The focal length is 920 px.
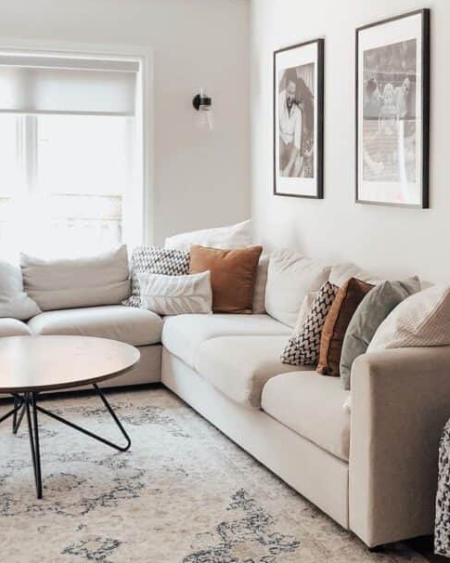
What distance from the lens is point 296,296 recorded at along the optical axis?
4.99 metres

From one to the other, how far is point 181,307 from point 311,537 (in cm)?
232

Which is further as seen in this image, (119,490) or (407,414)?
(119,490)

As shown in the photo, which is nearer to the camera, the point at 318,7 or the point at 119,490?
the point at 119,490

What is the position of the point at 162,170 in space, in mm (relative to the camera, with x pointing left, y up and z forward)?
(428, 766, 6343)

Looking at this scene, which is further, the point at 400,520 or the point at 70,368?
the point at 70,368

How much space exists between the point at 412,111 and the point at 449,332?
1647 millimetres

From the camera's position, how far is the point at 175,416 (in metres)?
4.84

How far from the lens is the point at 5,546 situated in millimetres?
3258

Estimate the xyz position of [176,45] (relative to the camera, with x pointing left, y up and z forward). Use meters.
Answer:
(0.33, 1.63, 6.29)

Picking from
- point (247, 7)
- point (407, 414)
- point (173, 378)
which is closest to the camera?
point (407, 414)

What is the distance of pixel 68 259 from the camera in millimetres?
5703

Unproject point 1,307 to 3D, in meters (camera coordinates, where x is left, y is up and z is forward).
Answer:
(1.28, -0.14, 5.36)

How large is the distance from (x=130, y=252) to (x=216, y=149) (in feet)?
3.12

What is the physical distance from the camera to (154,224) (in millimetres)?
6367

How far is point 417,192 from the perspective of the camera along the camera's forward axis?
4.40 meters

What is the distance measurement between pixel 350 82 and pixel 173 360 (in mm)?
1841

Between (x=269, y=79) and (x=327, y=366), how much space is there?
2891 millimetres

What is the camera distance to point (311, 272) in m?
4.97

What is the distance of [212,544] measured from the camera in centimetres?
322

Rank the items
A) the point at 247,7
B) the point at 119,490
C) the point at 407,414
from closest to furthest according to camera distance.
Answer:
the point at 407,414 → the point at 119,490 → the point at 247,7

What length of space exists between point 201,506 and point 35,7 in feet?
12.1

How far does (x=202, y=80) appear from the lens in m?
6.37
